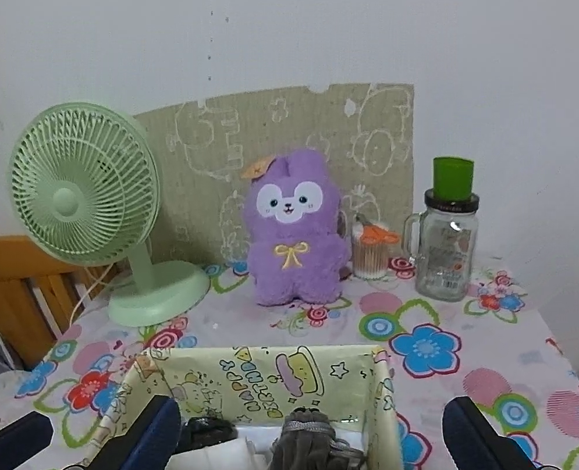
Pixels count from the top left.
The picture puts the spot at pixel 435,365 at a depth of 33.8 cm.
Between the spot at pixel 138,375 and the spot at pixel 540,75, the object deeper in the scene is the spot at pixel 540,75.
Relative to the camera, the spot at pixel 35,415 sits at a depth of 12.2 cm.
